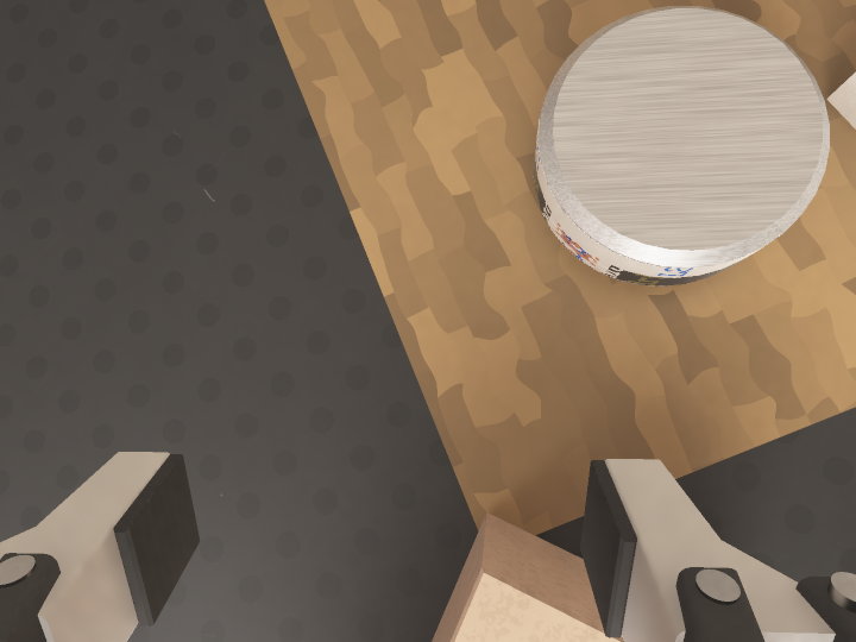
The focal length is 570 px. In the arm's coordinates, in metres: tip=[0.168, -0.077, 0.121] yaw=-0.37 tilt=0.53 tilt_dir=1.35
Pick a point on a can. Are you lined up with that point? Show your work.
Can: at (678, 144)
Going straight down, the gripper lands at: (443, 451)
Gap right in the image ~ 0.072 m
Gap up in the image ~ 0.093 m
Image right, in the arm's axes = (cos(yaw), sin(yaw)) = (cos(-0.37), sin(-0.37)) = (0.932, -0.362)
Image up, in the arm's axes = (-sin(yaw), cos(yaw)) = (0.362, 0.932)
Move = gap right * image right + gap up * image up = 0.072 * (0.932, -0.362) + 0.093 * (0.362, 0.932) = (0.101, 0.061) m
Goal = tip + move = (0.168, -0.077) + (0.101, 0.061) = (0.269, -0.016) m
Distance to move = sqrt(0.101**2 + 0.061**2) = 0.118 m
Lined up (within 0.02 m)? 0.118 >= 0.02, so no
